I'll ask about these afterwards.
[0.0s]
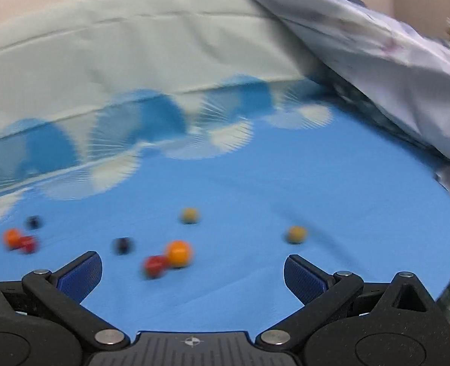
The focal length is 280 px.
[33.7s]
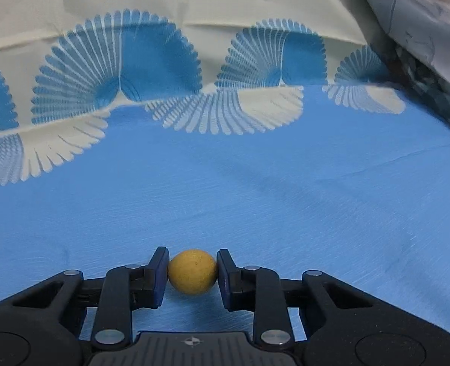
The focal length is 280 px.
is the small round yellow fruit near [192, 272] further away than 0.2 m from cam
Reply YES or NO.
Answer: NO
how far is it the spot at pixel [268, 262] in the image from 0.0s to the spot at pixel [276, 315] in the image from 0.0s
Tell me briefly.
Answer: Close to 0.087 m.
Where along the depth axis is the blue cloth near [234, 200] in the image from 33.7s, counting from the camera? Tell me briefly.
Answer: Its depth is about 0.232 m.
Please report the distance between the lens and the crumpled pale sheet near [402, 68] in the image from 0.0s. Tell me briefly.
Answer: Roughly 0.587 m from the viewpoint.
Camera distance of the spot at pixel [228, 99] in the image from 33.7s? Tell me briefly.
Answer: Estimated at 0.404 m.
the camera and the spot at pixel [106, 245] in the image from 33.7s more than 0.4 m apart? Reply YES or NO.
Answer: NO
